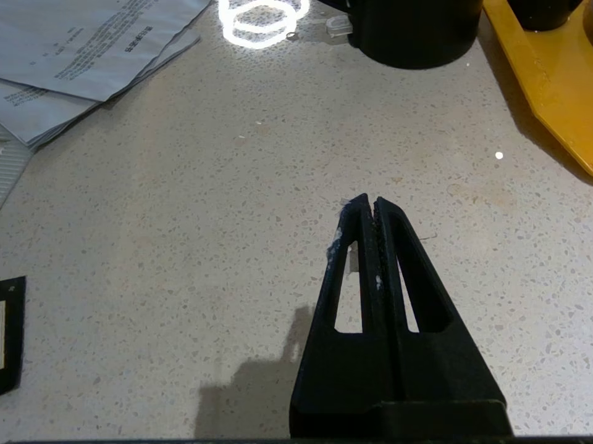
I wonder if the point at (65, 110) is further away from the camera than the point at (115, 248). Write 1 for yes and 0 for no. 1
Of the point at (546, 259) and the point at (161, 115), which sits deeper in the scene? The point at (161, 115)
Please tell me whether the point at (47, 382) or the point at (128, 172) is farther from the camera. The point at (128, 172)
